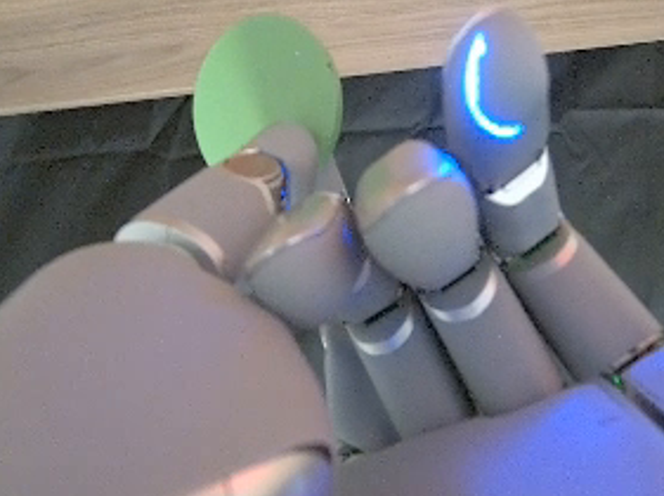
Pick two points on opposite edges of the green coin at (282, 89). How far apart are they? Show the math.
Actual size ≈ 3.8 cm
Edge pixels: (194, 89), (341, 89)
Size in the image = 341 - 194 = 147 px
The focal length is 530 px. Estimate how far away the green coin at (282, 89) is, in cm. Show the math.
Distance = focal length · actual size / size in the image = 530 · 3.8 / 147 = 13.7 cm
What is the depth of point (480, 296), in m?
0.090
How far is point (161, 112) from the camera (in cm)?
57.6
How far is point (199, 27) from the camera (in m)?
0.443
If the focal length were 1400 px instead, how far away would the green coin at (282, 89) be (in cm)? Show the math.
Distance = focal length · actual size / size in the image = 1400 · 3.8 / 147 = 36.2 cm
